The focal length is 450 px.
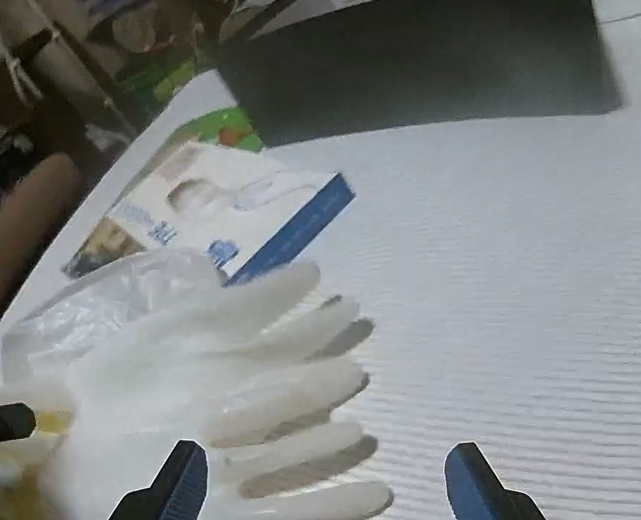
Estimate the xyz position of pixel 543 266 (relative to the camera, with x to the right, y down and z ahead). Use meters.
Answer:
(0.120, 0.000, 0.221)

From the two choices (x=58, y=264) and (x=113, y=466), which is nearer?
(x=113, y=466)

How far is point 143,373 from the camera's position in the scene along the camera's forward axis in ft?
0.802

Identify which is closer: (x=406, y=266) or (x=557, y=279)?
(x=557, y=279)

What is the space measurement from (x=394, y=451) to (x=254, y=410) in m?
0.073

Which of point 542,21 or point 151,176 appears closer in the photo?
point 542,21

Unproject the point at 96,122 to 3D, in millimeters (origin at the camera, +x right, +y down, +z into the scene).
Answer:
(-844, -550, 1516)

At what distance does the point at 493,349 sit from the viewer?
0.202 m

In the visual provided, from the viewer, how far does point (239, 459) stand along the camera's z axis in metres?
0.205

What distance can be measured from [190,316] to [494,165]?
8.78 inches

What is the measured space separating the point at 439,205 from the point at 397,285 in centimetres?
6.9

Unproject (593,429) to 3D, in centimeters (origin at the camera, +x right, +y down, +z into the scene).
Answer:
(11.6, 6.8, 15.4)

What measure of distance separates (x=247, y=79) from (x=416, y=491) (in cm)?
36.3

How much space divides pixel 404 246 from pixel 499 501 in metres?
0.207

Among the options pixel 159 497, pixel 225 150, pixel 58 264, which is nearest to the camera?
pixel 159 497

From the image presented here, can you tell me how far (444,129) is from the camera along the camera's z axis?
0.349m

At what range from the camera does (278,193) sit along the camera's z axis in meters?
0.345

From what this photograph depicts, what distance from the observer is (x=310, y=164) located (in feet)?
1.302

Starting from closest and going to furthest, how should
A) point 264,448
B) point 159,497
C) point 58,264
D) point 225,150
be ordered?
point 159,497, point 264,448, point 225,150, point 58,264

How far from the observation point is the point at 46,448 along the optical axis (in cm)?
23.0

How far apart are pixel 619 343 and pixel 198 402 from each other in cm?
21.6

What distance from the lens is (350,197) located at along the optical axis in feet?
1.094

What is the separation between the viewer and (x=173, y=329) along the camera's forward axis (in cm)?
24.9
